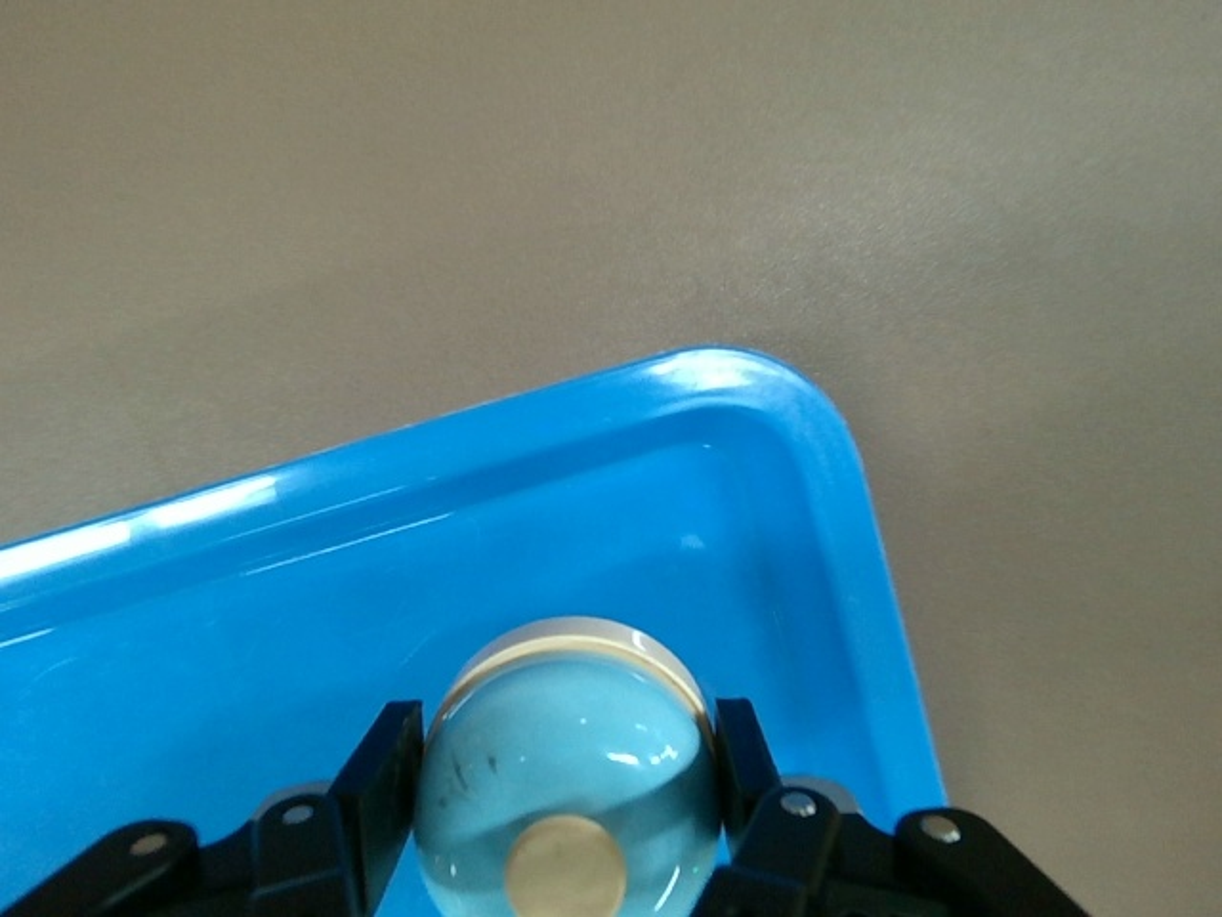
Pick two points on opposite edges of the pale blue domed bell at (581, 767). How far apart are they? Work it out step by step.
Physical size ≈ 5.4 cm
Edge pixels: (422, 767), (716, 767)
Apparent size = 716 - 422 = 294 px
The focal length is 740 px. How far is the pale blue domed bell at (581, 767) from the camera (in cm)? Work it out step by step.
Distance = focal length · physical size / apparent size = 740 · 5.4 / 294 = 13.6 cm
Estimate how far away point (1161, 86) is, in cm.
20.3
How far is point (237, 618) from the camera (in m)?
0.20
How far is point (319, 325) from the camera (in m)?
0.20
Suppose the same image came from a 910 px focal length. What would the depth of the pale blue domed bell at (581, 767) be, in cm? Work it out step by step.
Distance = focal length · physical size / apparent size = 910 · 5.4 / 294 = 16.7 cm
